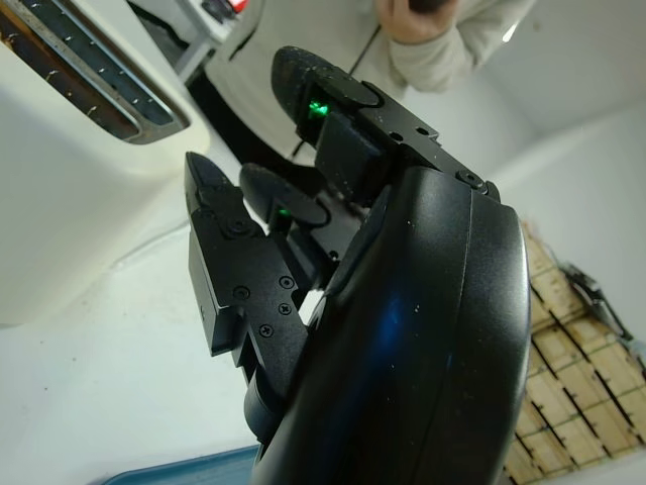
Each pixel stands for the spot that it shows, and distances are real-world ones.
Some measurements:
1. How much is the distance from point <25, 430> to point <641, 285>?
3.579 meters
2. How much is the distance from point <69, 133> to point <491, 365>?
0.179 meters
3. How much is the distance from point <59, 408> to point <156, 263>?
0.151 meters
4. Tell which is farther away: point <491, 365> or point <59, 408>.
Point <59, 408>
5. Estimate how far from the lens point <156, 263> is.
0.316 meters
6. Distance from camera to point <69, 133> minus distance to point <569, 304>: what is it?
-2.205 meters
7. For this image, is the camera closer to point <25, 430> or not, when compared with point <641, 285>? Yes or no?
Yes
